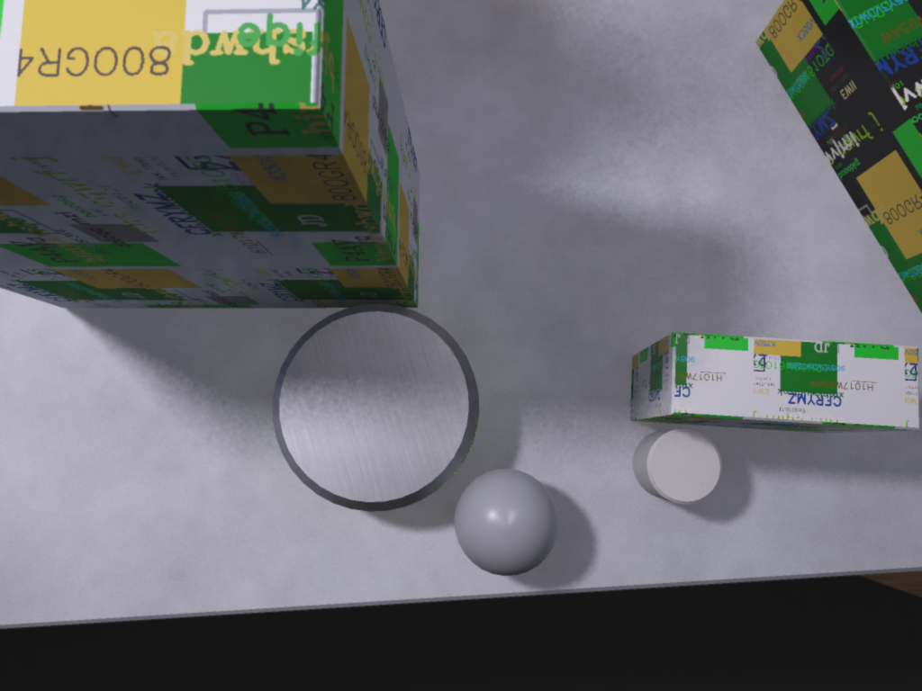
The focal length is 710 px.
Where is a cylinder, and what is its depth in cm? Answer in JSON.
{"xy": [678, 465], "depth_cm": 28.5}
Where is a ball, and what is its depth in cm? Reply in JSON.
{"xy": [506, 522], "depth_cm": 27.2}
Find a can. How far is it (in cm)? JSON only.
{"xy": [375, 408], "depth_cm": 28.8}
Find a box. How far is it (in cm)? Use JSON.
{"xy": [776, 384], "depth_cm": 24.7}
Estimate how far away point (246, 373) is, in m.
0.33
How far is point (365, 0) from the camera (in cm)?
18.2
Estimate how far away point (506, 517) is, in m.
0.27
